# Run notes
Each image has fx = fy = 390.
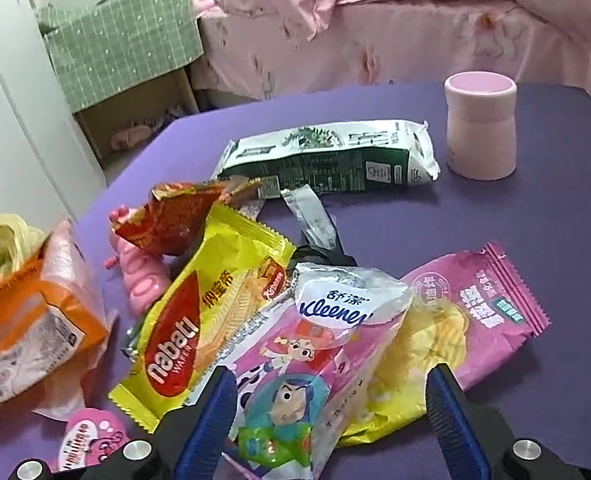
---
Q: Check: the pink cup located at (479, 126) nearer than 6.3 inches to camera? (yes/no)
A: no
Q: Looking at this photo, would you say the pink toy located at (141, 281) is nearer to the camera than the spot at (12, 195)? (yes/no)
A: yes
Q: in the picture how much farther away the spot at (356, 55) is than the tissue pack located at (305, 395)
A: Around 23.8 inches, I think.
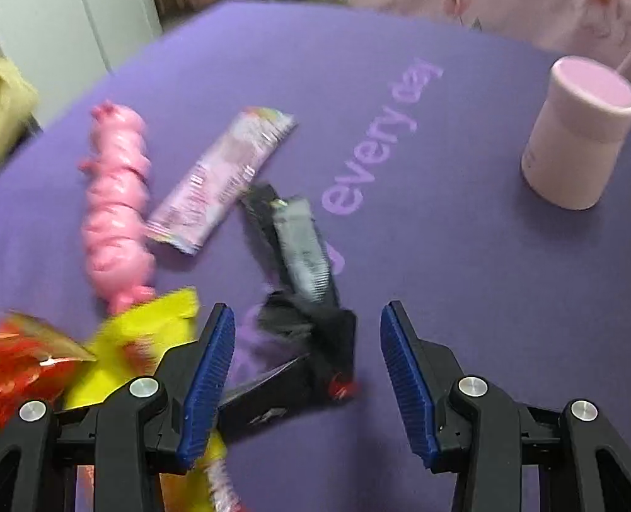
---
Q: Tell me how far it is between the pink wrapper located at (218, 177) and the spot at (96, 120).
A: Close to 3.9 inches.
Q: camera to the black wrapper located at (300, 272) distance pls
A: 5.8 inches.
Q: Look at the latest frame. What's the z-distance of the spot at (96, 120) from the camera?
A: That's 8.2 inches.
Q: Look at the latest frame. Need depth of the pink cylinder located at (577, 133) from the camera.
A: 5.8 inches.
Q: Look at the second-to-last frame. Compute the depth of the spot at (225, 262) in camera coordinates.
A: The camera is 8.0 inches from the spot at (225, 262).
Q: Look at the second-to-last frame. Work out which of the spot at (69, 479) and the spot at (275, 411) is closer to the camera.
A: The spot at (69, 479), I think.
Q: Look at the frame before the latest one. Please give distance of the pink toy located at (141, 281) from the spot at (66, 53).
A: I'd say 69.2 inches.
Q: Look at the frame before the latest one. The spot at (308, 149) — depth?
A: Estimated at 10.8 inches.
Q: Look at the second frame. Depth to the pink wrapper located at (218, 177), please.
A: Somewhere near 7.9 inches.
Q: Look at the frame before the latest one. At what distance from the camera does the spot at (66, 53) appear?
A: Around 55.5 inches.
